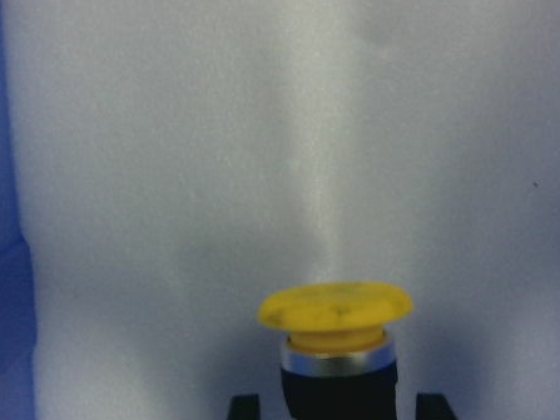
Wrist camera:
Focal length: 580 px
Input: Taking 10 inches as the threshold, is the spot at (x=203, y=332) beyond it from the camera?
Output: no
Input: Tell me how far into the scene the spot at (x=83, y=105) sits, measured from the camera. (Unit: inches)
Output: about 6.6 inches
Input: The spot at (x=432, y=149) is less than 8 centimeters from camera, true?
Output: no
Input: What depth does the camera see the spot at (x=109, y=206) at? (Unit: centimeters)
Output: about 17.5 centimeters
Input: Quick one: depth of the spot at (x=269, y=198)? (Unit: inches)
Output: about 7.0 inches
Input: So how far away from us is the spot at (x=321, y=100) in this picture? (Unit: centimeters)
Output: about 17.1 centimeters
